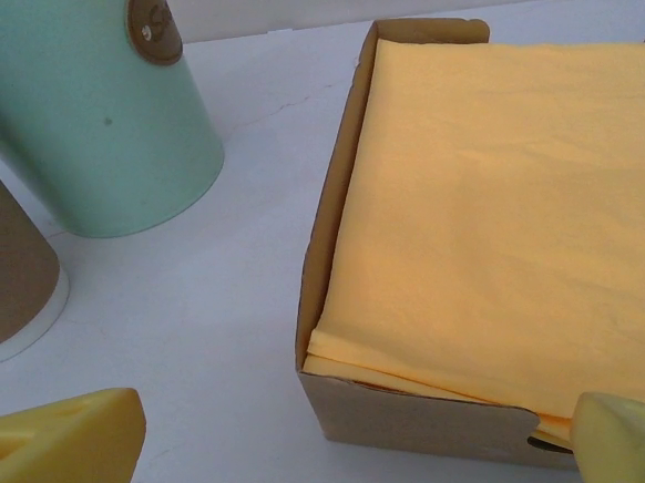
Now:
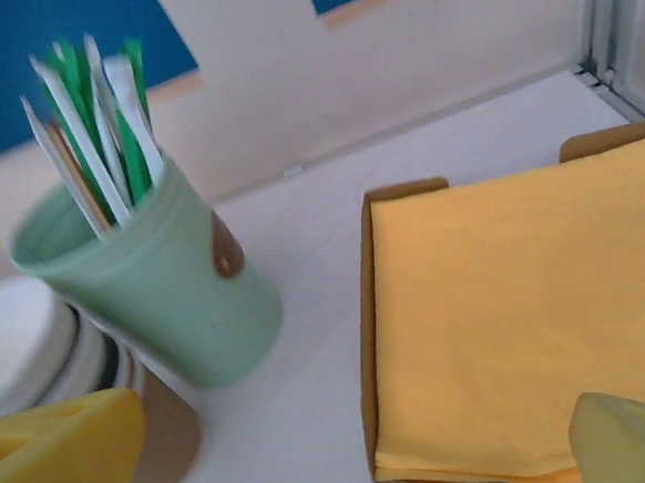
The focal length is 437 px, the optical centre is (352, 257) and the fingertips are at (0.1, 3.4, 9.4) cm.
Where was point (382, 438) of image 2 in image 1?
[328, 316]
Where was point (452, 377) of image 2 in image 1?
[452, 261]
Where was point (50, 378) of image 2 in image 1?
out of view
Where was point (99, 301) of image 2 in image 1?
out of view
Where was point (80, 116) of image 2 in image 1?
out of view
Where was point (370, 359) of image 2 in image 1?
[333, 216]
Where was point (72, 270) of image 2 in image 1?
out of view
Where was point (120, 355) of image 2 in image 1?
out of view
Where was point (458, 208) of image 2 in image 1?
[497, 68]
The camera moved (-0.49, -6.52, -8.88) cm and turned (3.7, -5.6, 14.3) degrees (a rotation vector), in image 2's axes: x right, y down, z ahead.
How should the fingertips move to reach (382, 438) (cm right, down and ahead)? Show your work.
Match in image 1: (328, 316)
Lens distortion: small
Without the rotation = (328, 316) rotated by (-3.7, 5.6, -14.3) degrees = (389, 344)
Parallax in y = 344 - 438 = -94 px
Pixels from centre = 344 - 257 = 87 px
Depth = (focal length · move down - pixels from centre · move ahead) / parallax = (437 · (-6.52) - 87 · (-8.88)) / (-94) = (-2849.24 - (-772.56)) / (-94) = -2076.68 / (-94) = 22.1 cm
Right of the camera = (x - centre x) · depth / focal length = (382 - 352) · 22.1 / 437 = 1.5 cm
Down from the camera = (y - centre y) · depth / focal length = (438 - 257) · 22.1 / 437 = 9.2 cm
Offset = (right, down, depth) - fingertips = (1.5, 9.2, 22.1) - (0.1, 3.4, 9.4) = (1.4, 5.8, 12.7) cm
If I closed now, would that point be between the fingertips? no
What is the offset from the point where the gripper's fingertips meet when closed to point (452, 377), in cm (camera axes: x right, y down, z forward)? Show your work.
Match in image 1: (452, 261)
Lens distortion: small
Without the rotation = (452, 261) rotated by (-3.7, 5.6, -14.3) degrees = (499, 259)
Parallax in y = 259 - 377 = -118 px
Pixels from centre = 259 - 257 = 2 px
Depth = (focal length · move down - pixels from centre · move ahead) / parallax = (437 · (-6.52) - 2 · (-8.88)) / (-118) = (-2849.24 - (-17.76)) / (-118) = -2831.48 / (-118) = 24.0 cm
Right of the camera = (x - centre x) · depth / focal length = (452 - 352) · 24.0 / 437 = 5.5 cm
Down from the camera = (y - centre y) · depth / focal length = (377 - 257) · 24.0 / 437 = 6.6 cm
Offset = (right, down, depth) - fingertips = (5.5, 6.6, 24.0) - (0.1, 3.4, 9.4) = (5.4, 3.2, 14.6) cm
If I closed now, would that point be between the fingertips? no
